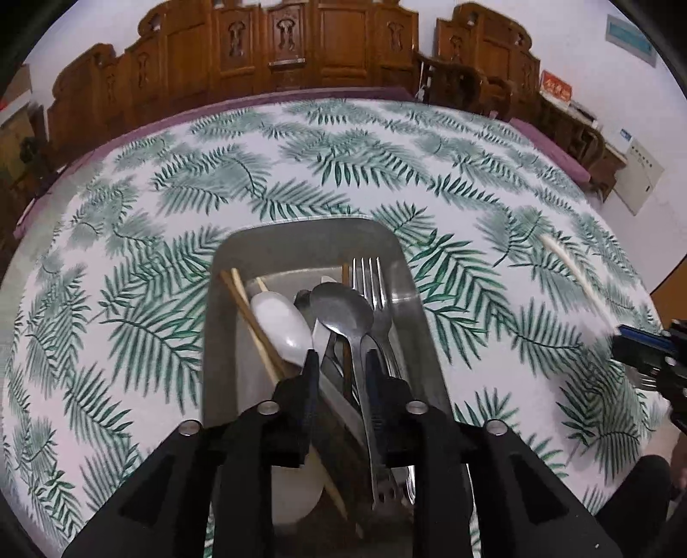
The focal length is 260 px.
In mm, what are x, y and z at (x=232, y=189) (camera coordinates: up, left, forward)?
(125, 135, 284)

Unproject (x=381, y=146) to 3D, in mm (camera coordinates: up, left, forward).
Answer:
(221, -59, 355)

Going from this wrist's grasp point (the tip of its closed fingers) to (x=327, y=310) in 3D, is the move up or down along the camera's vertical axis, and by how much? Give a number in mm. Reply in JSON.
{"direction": "up", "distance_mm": 23}

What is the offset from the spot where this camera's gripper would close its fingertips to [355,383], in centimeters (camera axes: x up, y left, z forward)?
(-2.4, -0.8, 3.1)

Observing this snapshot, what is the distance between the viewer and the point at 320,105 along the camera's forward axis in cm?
46.5

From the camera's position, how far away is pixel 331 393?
0.474 feet

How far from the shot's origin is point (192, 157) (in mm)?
339

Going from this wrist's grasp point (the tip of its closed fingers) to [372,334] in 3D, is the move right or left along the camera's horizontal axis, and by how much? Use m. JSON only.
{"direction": "right", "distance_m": 0.021}

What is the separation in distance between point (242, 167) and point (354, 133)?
0.190 meters

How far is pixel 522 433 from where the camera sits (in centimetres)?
14.7

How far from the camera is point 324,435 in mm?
136

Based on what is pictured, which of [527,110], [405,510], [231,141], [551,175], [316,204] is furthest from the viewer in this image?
[527,110]

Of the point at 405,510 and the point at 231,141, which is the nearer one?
the point at 405,510

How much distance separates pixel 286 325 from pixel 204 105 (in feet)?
4.126

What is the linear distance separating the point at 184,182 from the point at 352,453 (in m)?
0.375

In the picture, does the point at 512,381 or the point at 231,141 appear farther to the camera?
the point at 231,141

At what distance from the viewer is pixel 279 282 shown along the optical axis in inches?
8.13

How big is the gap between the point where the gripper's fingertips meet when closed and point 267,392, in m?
0.067

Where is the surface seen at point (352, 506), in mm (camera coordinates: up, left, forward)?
(-127, -6, 118)

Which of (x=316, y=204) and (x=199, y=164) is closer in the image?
(x=316, y=204)

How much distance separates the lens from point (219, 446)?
64mm

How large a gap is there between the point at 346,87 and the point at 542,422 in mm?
1287

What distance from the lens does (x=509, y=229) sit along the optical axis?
0.885 feet

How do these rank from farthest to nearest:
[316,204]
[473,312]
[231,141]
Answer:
[231,141]
[316,204]
[473,312]

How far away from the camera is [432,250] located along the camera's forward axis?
240 mm

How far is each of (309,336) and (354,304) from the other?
1.58 inches

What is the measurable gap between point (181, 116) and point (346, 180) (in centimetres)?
106.6
